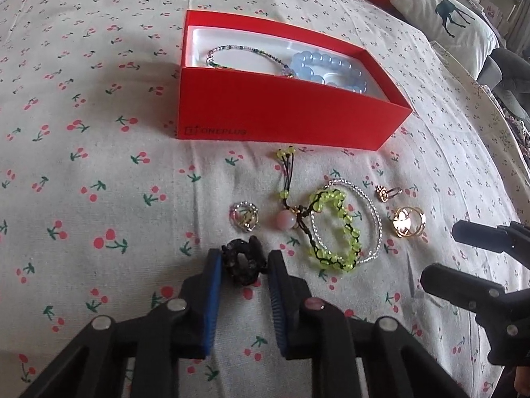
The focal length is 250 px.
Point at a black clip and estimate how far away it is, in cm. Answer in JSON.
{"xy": [244, 264], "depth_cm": 11.8}
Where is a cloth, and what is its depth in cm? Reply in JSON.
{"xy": [52, 183], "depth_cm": 11.6}
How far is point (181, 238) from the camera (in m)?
0.126
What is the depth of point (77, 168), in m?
0.124
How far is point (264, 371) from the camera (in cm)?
9.9
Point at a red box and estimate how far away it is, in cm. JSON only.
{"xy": [286, 119], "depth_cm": 15.7}
